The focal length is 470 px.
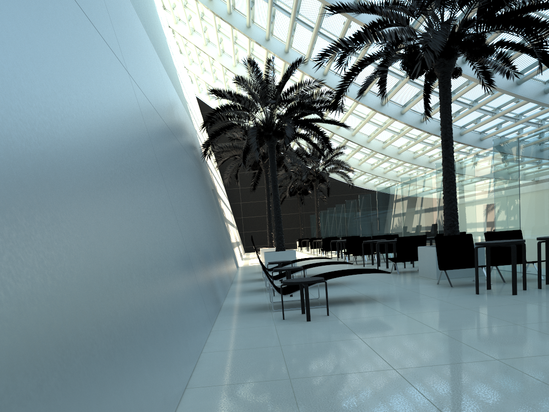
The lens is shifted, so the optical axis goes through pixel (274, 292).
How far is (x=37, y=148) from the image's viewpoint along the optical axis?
7.07ft

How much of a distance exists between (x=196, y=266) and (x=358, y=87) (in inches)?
682

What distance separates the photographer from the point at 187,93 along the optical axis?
914 inches

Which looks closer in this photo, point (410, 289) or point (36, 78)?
point (36, 78)

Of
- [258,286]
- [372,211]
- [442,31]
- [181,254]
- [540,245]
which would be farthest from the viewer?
[372,211]

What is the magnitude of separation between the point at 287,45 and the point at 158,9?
5.73 meters

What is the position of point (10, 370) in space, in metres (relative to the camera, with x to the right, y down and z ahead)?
(-0.80, 0.23, 1.42)

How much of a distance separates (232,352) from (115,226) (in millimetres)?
1991

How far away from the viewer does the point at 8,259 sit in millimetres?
1607

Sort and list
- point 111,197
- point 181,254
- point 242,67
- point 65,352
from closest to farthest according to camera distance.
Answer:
point 65,352, point 111,197, point 181,254, point 242,67

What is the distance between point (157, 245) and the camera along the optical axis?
419 centimetres

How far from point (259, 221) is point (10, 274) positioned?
38463 mm

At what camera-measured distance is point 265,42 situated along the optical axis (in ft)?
66.2

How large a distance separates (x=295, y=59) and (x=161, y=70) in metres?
11.3

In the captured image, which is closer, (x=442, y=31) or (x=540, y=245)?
(x=540, y=245)

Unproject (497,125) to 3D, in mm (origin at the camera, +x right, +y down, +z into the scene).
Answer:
(9471, -7129, 19874)

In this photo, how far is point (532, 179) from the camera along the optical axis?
8761 mm

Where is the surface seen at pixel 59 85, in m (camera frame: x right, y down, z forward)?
(-1.28, -1.24, 2.78)

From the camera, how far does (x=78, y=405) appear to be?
1.78m

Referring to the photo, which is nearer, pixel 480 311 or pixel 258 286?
pixel 480 311

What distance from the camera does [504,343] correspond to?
414 centimetres

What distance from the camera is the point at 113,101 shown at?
423cm

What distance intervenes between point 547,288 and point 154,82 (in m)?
7.44
